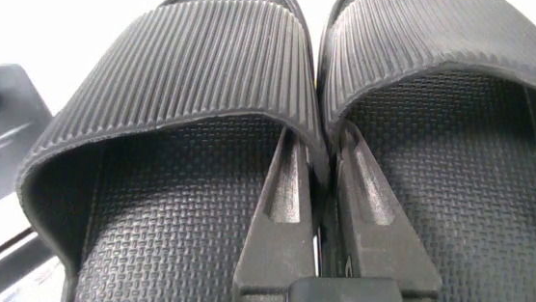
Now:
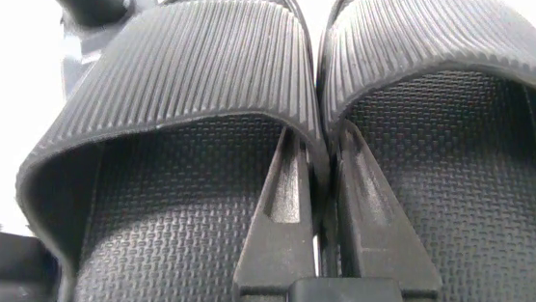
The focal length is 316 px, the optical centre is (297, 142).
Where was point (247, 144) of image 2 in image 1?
moved
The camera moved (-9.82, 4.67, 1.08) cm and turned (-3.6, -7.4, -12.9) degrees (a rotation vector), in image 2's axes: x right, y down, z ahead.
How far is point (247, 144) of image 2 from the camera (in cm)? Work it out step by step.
Match in image 1: it moved, so can't triangulate
Depth: about 11.4 cm
